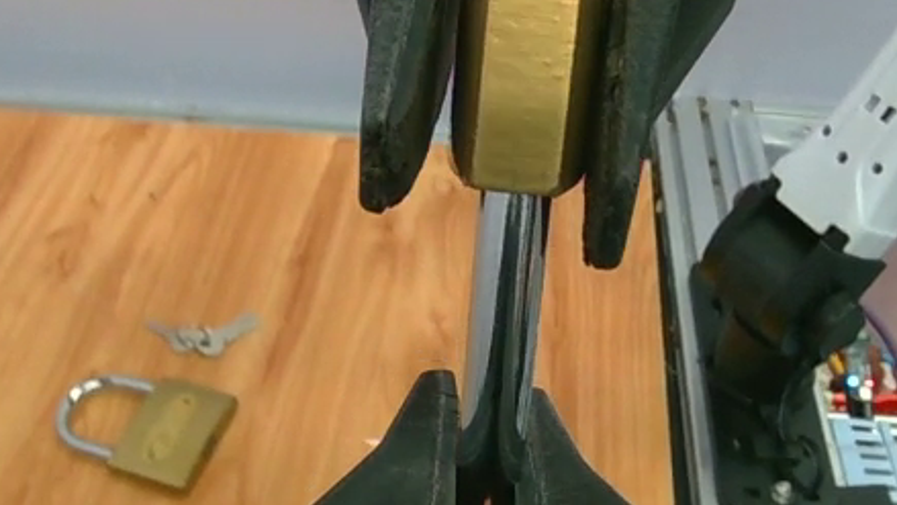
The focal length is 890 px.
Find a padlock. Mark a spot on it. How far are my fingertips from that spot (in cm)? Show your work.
Where the fingertips would meet: at (487, 399), depth ≈ 14.9 cm
Padlock: at (160, 452), depth ≈ 50.8 cm
Ahead = object depth − fingertip depth = 50.8 − 14.9 = 35.9 cm
Right of the fingertips ≈ -19.1 cm
Down from the fingertips ≈ 7.6 cm
Straight-line distance = √(ahead² + right² + down²) = √(35.9² + (-19.1)² + 7.6²) = 41.4 cm
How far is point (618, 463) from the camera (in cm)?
53.6
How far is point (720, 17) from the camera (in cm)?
14.2
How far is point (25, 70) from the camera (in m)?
0.804
